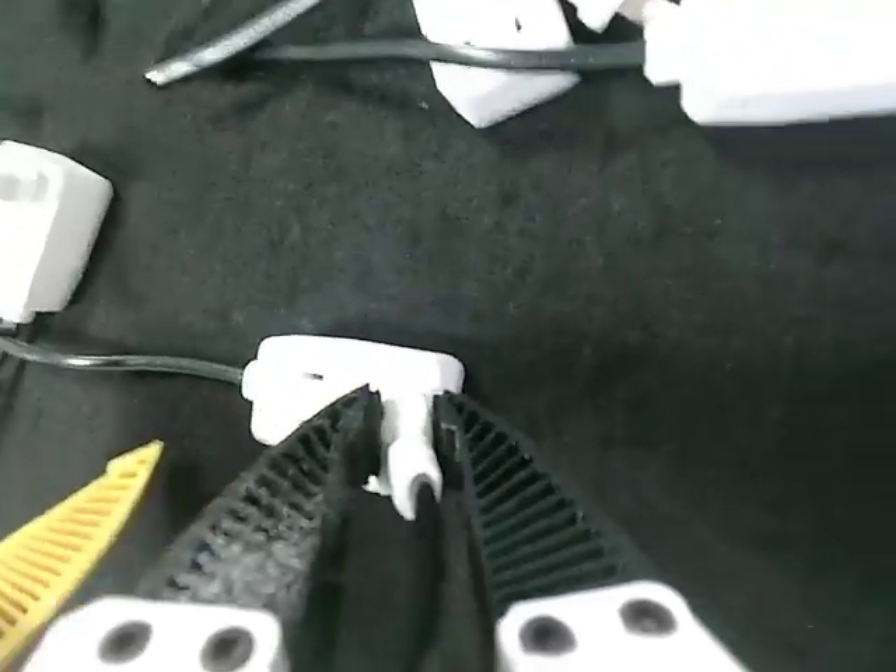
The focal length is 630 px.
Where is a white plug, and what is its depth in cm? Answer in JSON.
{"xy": [53, 202], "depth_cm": 19.4}
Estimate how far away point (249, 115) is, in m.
0.186
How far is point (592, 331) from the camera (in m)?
0.146
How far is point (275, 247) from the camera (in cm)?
18.2
